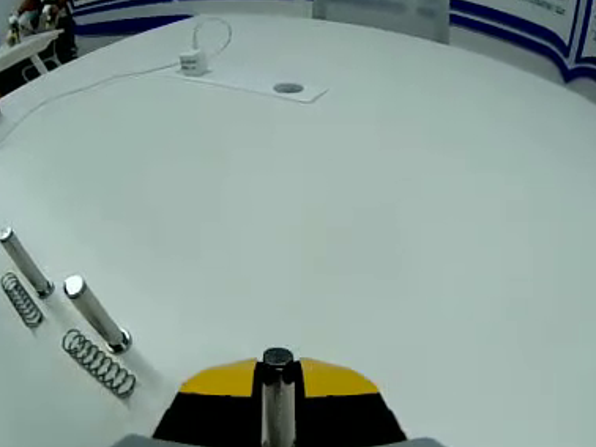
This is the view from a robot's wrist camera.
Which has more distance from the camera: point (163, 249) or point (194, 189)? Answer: point (194, 189)
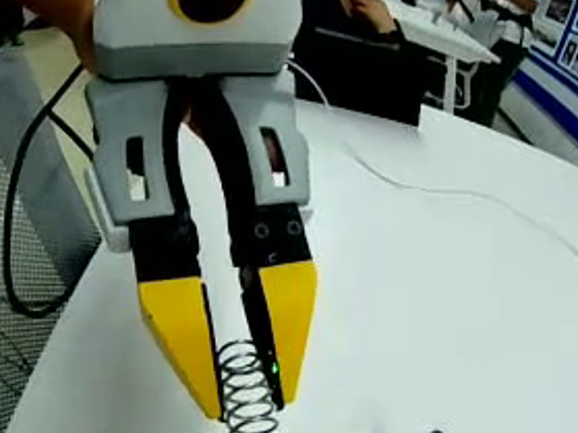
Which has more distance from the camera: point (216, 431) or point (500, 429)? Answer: point (500, 429)
